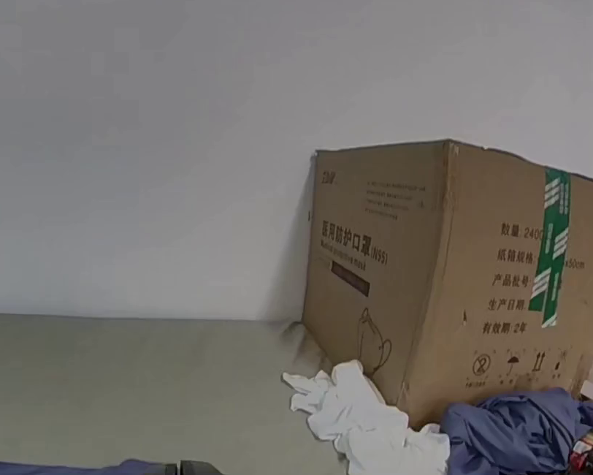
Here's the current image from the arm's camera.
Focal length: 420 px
(1) The point at (470, 405) or the point at (97, 124), which one's closer?
Solution: point at (470, 405)
(2) The point at (307, 243) or the point at (73, 63), which one's closer?
Solution: point at (73, 63)
(3) The point at (178, 48) or the point at (526, 301), which one's closer?
Solution: point at (526, 301)
(4) What depth would a depth sensor at the camera report for the point at (223, 196)? Use inches.
Solution: 44.3
